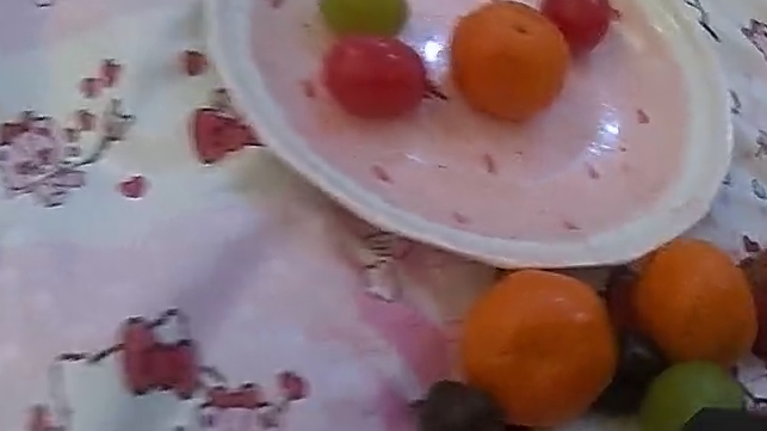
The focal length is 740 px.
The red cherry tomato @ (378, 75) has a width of 0.034 meters.
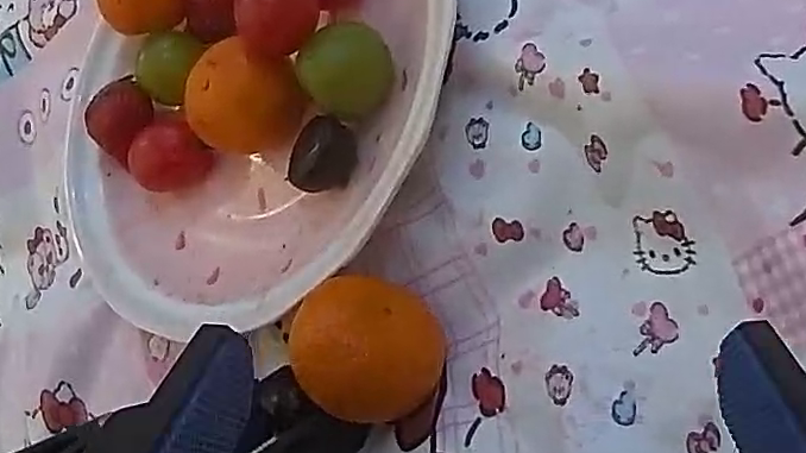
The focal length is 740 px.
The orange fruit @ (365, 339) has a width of 0.044 meters.
